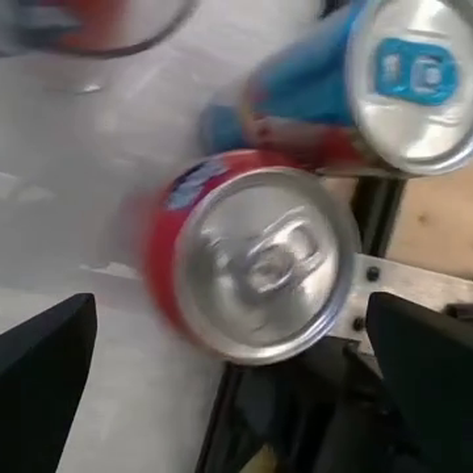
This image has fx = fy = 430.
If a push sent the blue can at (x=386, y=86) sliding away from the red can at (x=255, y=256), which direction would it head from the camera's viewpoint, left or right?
right

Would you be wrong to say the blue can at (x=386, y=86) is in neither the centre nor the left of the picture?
no

